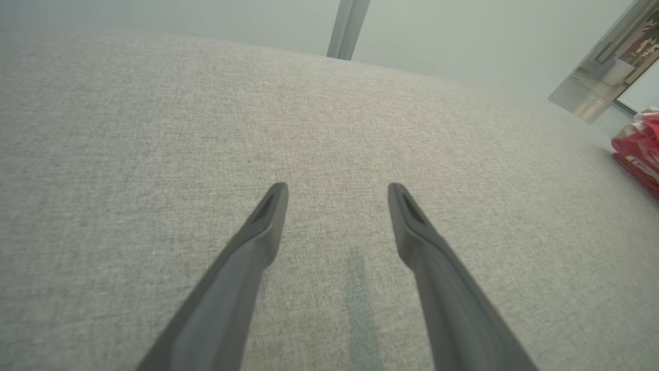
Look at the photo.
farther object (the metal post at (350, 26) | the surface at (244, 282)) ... the metal post at (350, 26)
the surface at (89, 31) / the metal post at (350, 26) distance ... 20.3 inches
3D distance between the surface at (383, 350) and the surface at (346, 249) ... 1.8 inches
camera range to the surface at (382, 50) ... 26.3 inches
